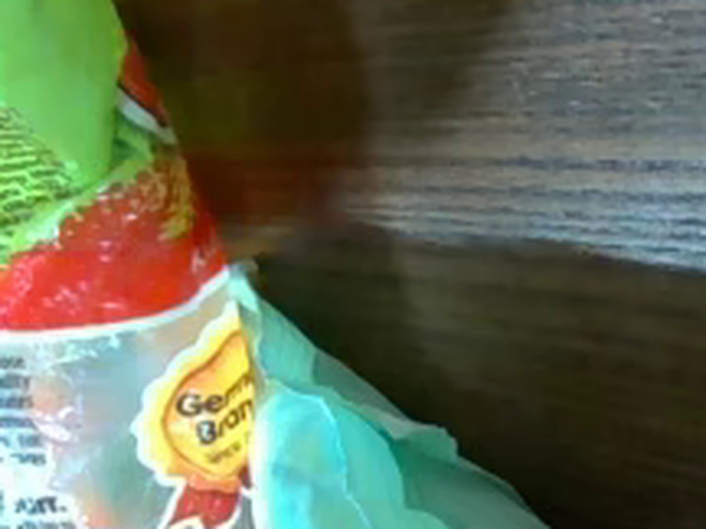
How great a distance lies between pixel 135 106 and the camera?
0.12 m

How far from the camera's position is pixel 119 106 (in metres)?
0.12

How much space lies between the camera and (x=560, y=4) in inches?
3.52

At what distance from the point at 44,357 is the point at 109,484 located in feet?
0.05

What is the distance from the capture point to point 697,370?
0.09 m

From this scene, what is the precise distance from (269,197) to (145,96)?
1.9 centimetres

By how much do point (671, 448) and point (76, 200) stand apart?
63 mm

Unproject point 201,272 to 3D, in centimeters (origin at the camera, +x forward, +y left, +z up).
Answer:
(12.1, 1.5, -0.1)

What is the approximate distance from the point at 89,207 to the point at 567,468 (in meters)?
0.05

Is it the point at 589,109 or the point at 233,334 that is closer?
the point at 589,109

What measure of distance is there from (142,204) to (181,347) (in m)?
0.02

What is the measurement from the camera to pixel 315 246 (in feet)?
0.42

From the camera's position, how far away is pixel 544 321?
103 mm

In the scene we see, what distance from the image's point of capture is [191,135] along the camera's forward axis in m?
0.14

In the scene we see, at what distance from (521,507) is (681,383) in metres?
0.02

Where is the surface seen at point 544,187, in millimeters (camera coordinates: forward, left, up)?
(97, -18, 7)

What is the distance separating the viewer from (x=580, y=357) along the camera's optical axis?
100 mm

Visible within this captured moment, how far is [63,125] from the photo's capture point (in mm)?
110

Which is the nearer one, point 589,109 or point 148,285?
point 589,109

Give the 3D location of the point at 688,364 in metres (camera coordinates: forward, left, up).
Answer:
(0.090, -0.029, -0.009)

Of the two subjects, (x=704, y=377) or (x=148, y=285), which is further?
(x=148, y=285)
